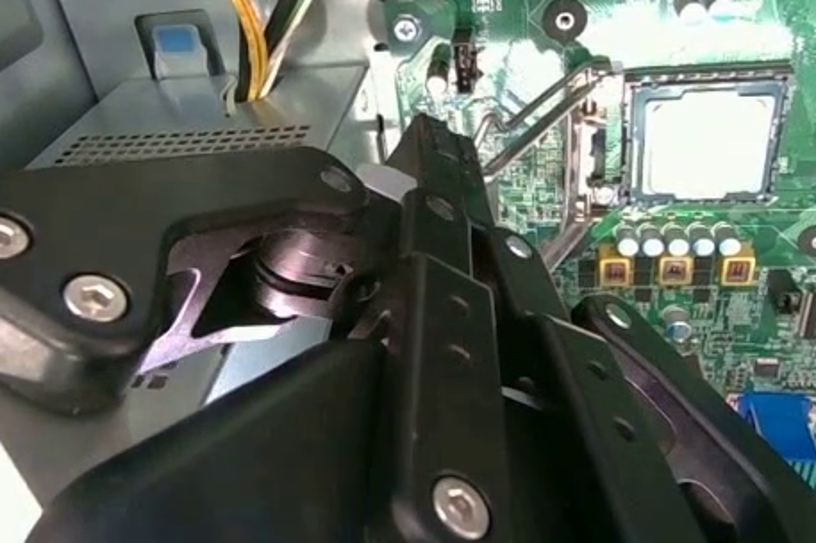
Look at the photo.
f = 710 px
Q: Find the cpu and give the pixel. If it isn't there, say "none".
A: (x=709, y=140)
